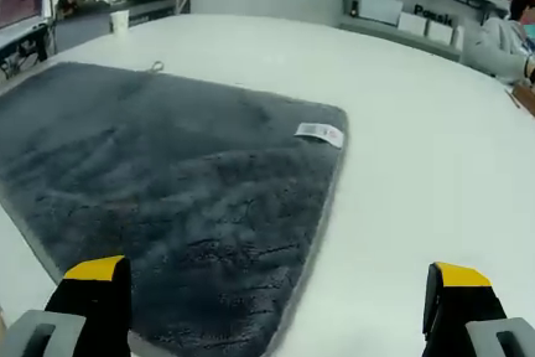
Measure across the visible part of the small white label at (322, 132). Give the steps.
True size ≈ 5.5 cm
Edges: (298, 125), (345, 139)
Size in the image = √((345 − 298)² + (139 − 125)²) = 49 px
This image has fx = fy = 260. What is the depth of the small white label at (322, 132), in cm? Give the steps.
Distance from the camera = focal length × true size ÷ size in the image = 260 × 5.5 ÷ 49 = 29.2 cm
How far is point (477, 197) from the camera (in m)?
0.215
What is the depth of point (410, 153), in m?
0.276
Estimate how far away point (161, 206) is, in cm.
18.7
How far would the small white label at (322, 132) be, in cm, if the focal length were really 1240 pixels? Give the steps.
Distance from the camera = focal length × true size ÷ size in the image = 1240 × 5.5 ÷ 49 = 139.2 cm
